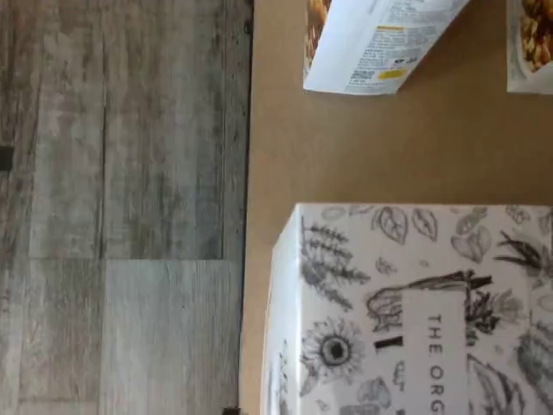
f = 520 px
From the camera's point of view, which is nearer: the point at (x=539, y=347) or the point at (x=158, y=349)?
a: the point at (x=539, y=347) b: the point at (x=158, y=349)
a
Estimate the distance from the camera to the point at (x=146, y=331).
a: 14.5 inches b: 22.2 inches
a
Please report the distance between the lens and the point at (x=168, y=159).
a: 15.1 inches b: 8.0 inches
a
